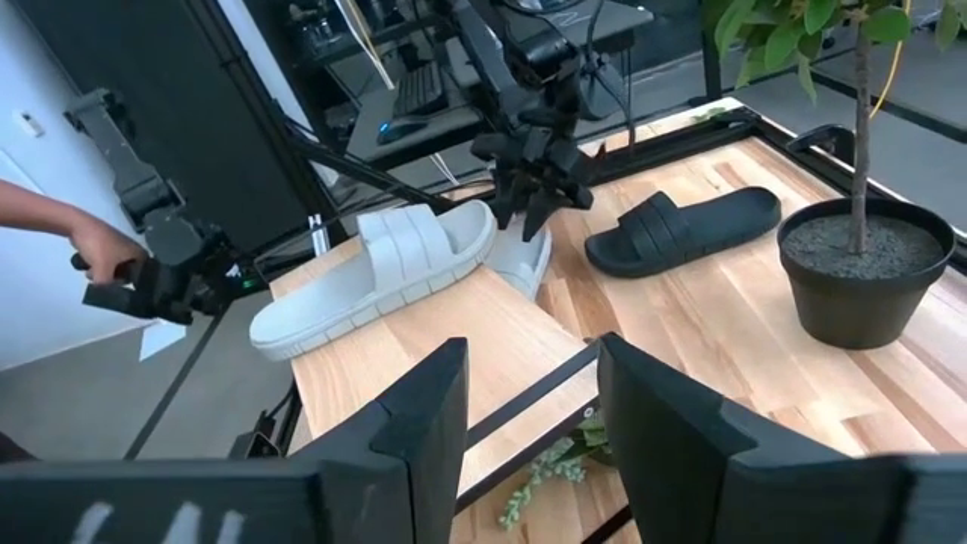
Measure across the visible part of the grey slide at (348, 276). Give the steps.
Actual span ≈ 25.7 cm
Edges: (253, 321), (490, 211)
Span in pixels = √((490 - 253)² + (321 - 211)²) = 261 px
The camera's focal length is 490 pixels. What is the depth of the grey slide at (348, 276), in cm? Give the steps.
Distance from the camera = focal length · actual span / span in pixels = 490 · 25.7 / 261 = 48.2 cm
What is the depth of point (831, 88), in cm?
285.5
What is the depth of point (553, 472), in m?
0.440
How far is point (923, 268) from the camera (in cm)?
39.0
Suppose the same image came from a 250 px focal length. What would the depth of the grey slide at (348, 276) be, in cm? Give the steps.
Distance from the camera = focal length · actual span / span in pixels = 250 · 25.7 / 261 = 24.6 cm
